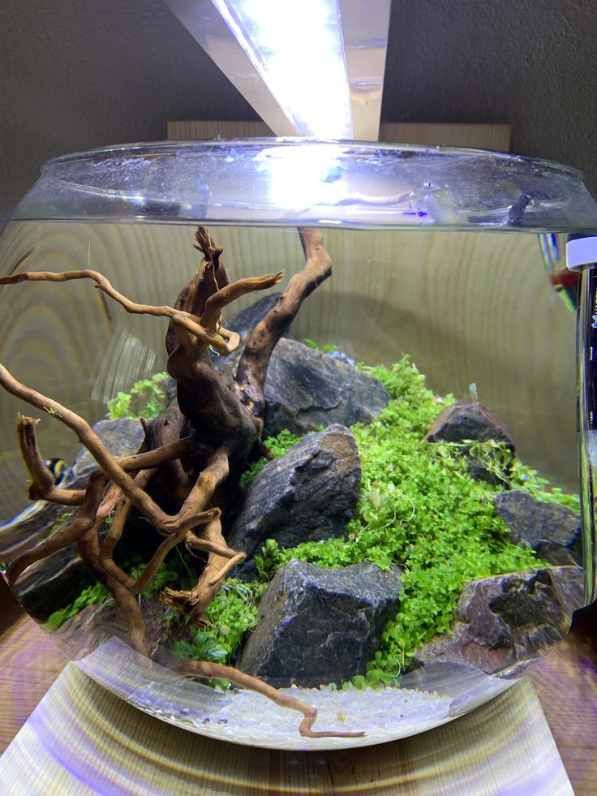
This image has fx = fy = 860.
### What's the span of the glass rim at 297,139 along its longest direction (cm)?
21 centimeters

### For the dark grey rock at 306,382 and the small stone at 508,620, which is farther from the camera?
The dark grey rock

